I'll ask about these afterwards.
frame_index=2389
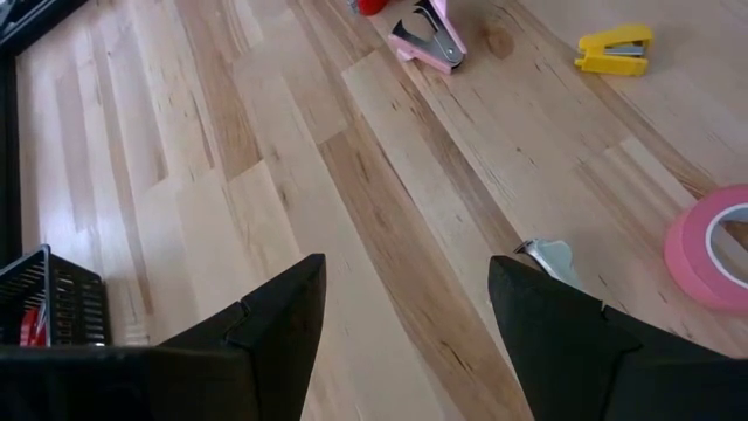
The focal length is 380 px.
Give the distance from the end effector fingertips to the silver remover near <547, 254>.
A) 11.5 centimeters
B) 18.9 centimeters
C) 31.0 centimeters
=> A
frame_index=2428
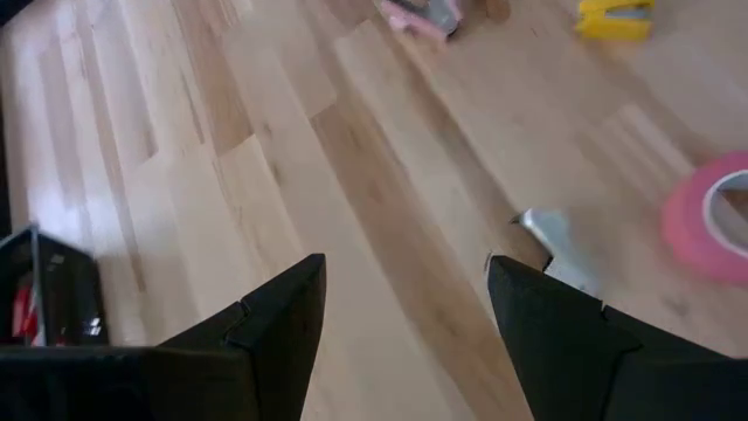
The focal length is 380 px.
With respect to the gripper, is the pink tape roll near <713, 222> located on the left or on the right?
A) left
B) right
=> B
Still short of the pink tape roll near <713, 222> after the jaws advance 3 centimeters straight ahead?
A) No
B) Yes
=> B
